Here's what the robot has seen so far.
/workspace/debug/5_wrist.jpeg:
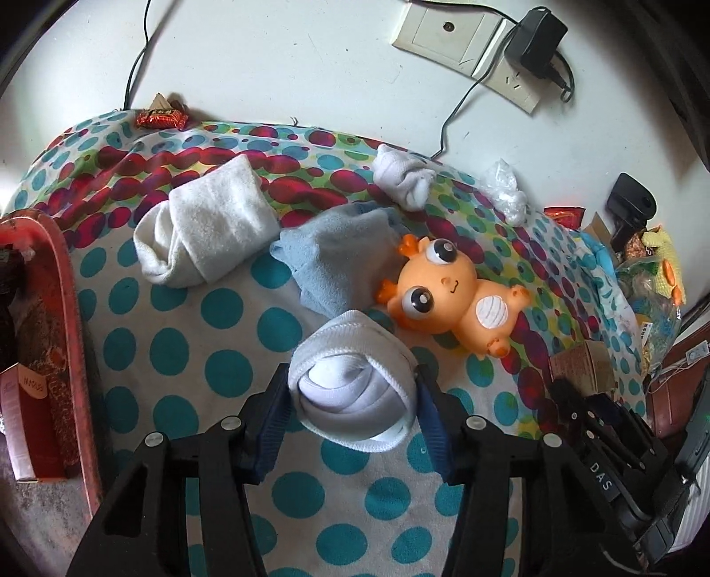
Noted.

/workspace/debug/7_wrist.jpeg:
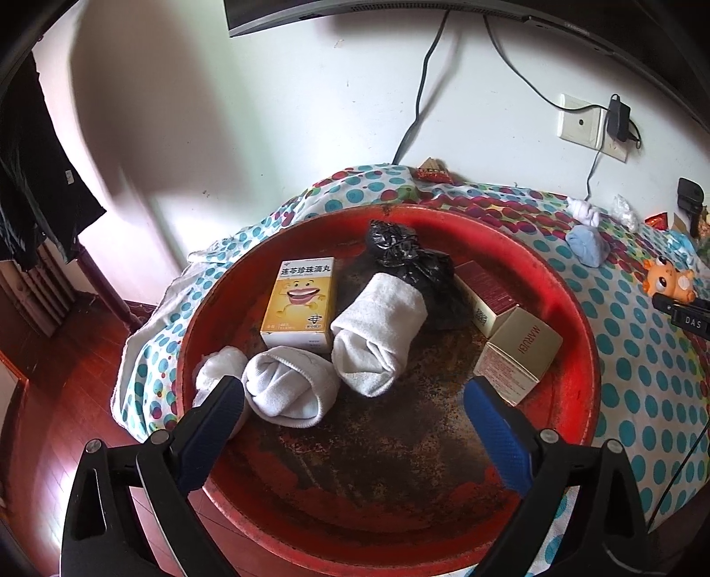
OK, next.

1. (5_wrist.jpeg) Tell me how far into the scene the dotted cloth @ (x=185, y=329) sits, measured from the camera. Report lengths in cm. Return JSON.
{"result_cm": 12.4}
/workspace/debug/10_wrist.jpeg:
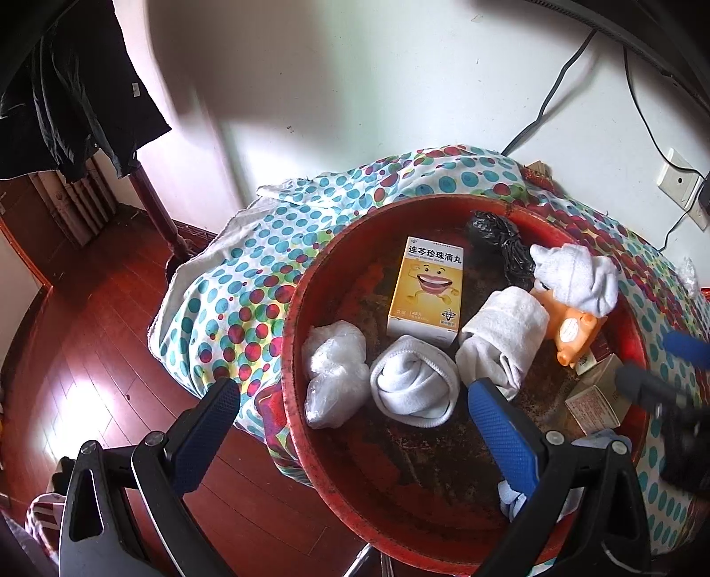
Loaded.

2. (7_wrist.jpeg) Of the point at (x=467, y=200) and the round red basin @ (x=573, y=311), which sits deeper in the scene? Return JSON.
{"result": "point at (x=467, y=200)"}
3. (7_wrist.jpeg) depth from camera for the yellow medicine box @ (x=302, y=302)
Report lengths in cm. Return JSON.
{"result_cm": 21.4}
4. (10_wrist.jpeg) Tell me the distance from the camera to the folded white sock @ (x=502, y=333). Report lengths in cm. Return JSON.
{"result_cm": 15.7}
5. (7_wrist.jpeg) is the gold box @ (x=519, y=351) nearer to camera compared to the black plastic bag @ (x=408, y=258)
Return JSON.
{"result": true}
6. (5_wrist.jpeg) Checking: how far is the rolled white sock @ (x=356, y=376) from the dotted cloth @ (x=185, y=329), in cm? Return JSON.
{"result_cm": 9.6}
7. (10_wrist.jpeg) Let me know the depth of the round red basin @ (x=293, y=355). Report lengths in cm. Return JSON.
{"result_cm": 16.5}
